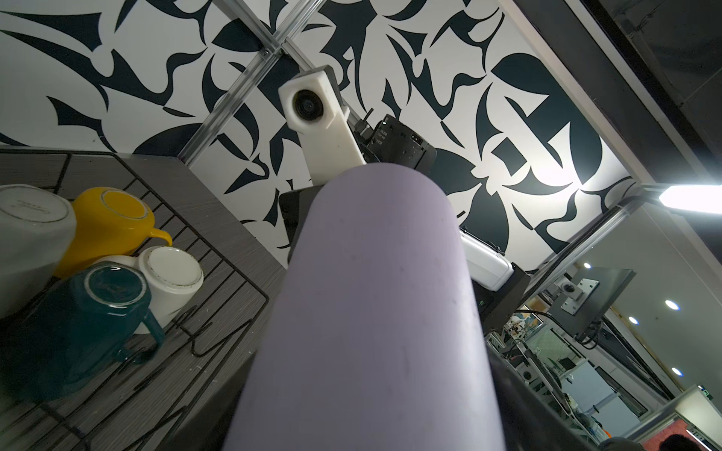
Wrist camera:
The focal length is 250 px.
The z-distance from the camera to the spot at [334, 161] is 193 millimetres.
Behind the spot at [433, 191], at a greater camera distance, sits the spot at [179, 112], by 554 millimetres.
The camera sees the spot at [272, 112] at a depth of 769 millimetres.
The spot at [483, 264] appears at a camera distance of 390 millimetres.
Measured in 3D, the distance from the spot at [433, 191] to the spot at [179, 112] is 804 millimetres.
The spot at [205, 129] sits 761 millimetres from the camera.
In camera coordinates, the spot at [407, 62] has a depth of 731 millimetres.
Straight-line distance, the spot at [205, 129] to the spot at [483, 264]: 830 millimetres.
